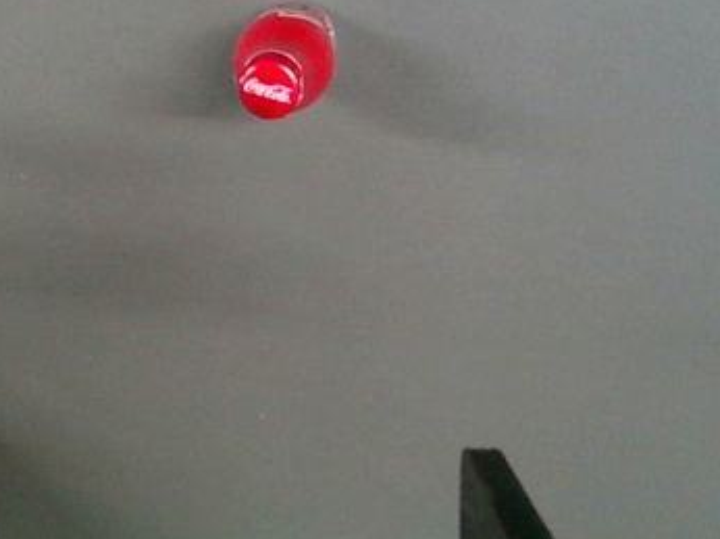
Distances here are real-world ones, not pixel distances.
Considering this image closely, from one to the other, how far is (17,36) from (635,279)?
17.45 inches

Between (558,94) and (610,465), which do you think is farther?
(610,465)

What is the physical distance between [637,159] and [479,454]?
0.430 m

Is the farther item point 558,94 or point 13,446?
point 13,446

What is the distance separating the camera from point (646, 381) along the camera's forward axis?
59.9 centimetres

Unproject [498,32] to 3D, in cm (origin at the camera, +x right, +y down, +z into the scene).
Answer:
(8.6, -14.9, 50.1)

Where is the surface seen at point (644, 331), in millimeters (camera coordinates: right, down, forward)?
(193, 41, 584)

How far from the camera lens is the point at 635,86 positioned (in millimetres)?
518

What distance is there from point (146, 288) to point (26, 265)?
3.47 inches

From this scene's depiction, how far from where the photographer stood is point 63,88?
504mm

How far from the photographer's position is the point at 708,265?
56.7 centimetres

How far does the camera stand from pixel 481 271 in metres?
0.563

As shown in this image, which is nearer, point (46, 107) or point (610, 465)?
point (46, 107)

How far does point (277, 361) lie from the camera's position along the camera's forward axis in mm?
585

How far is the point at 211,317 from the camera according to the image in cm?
57.0

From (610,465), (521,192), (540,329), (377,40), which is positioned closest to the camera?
(377,40)

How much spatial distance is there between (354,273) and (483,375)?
0.121 metres

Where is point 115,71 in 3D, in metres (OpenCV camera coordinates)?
(-0.160, -0.129, 0.501)

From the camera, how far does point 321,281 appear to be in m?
0.562

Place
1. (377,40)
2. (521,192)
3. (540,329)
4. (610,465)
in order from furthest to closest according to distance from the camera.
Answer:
1. (610,465)
2. (540,329)
3. (521,192)
4. (377,40)

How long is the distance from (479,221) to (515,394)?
0.135 meters

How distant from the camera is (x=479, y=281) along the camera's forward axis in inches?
22.27

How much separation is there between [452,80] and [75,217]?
0.888 feet
